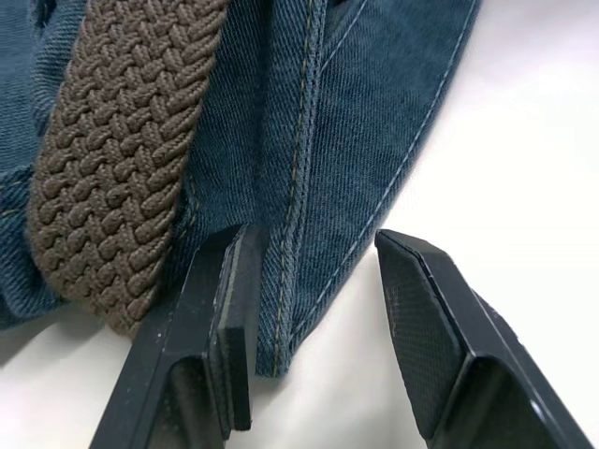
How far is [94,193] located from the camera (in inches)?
2.74

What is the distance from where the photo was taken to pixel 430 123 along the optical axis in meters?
0.12

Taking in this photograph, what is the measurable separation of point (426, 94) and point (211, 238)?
90 millimetres

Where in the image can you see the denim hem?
[357,121]

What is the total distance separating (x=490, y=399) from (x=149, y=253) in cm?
6.4

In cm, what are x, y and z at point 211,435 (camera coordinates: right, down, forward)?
(-1.5, 3.6, 6.3)

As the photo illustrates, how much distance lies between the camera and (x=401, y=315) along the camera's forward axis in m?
0.08

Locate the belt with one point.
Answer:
[111,140]

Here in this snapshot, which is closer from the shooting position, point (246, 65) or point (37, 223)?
point (37, 223)

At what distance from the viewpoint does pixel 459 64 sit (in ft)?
0.45

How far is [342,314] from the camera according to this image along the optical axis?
10.5 cm

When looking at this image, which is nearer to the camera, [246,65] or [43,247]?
[43,247]

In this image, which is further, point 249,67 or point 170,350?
point 249,67

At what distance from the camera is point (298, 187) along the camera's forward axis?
97 mm

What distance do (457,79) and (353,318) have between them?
0.335 feet

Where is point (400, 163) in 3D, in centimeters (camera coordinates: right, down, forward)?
(3.2, -1.9, 11.4)

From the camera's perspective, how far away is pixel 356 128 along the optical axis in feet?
0.36

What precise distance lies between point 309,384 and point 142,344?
54 mm

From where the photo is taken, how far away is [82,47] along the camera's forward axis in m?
0.08
